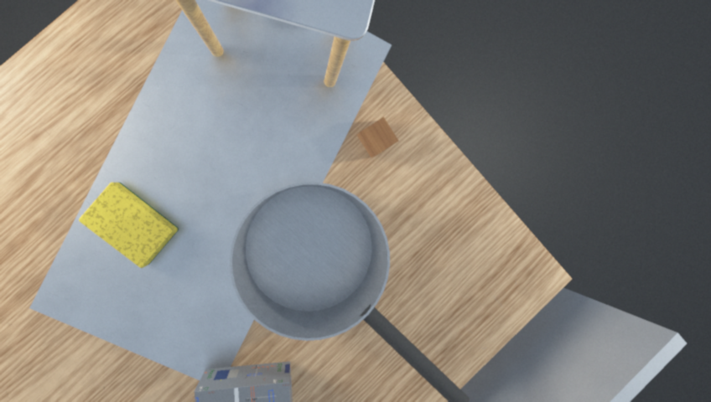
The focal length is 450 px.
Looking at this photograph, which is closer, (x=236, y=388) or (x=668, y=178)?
(x=236, y=388)

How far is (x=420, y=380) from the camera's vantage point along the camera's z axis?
2.334 ft

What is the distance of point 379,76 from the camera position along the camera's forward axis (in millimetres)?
685

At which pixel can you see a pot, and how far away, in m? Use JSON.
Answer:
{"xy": [319, 270], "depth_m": 0.680}

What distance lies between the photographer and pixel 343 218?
2.236 ft

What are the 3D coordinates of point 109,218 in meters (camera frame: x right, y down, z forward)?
(-0.336, 0.023, 0.618)

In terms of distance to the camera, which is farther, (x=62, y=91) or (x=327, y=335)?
(x=62, y=91)

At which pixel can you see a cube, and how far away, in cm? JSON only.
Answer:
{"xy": [377, 137], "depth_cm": 64.7}

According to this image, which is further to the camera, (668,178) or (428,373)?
(668,178)

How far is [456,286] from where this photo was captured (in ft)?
2.338

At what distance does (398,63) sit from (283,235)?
910mm

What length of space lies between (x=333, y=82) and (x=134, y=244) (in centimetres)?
35.6

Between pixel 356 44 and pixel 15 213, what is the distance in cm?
53.9

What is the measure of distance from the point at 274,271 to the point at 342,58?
326 mm

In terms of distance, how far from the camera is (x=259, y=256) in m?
0.669

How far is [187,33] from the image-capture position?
64.8 centimetres

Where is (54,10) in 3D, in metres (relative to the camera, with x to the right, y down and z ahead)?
(-0.851, -0.540, 1.283)

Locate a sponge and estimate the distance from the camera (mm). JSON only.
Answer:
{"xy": [128, 224], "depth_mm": 621}

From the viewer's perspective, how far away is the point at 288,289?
67.6 cm

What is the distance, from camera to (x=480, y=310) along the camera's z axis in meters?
0.719
